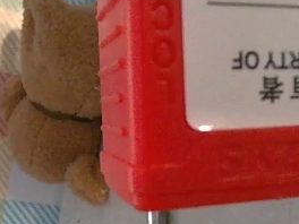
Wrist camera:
Query: At what distance from the camera does pixel (16, 9) appear?
A) 109.2cm
B) 38.5cm
C) 64.9cm
Result: C) 64.9cm
Query: Not the pixel distance, the real one: how far is pixel (47, 51) from pixel (232, 36)?
A) 27.0cm
B) 42.3cm
Result: B) 42.3cm
Query: Is distance camera to pixel (44, 21) smaller than 90cm?
A) Yes
B) No
Result: A) Yes
